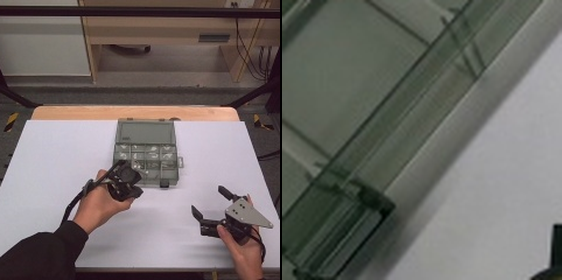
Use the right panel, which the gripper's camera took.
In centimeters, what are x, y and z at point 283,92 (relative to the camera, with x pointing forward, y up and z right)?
(20.2, 1.4, -4.0)

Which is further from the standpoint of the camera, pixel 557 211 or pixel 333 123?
pixel 333 123

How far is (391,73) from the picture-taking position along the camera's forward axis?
19.5cm

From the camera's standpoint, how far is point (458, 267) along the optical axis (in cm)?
17.5

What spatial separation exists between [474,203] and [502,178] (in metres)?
0.011

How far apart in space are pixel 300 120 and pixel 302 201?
0.056m

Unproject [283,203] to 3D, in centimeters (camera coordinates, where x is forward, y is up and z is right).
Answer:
(19.3, -1.9, -3.9)

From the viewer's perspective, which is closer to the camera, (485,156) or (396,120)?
(396,120)

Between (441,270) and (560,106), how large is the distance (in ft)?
0.195

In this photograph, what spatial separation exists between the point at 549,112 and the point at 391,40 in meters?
0.055

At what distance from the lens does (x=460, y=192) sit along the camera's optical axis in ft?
0.592

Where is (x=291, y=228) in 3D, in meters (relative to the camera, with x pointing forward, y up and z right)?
(0.150, -0.021, -0.029)

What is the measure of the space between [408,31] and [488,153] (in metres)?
0.047

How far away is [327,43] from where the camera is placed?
20.3cm

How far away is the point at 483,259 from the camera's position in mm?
174

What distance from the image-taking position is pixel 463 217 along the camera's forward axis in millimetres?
178

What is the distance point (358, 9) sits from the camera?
203mm

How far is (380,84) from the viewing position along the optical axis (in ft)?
0.639

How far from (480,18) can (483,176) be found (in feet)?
0.157

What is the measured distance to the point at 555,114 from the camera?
0.587 ft
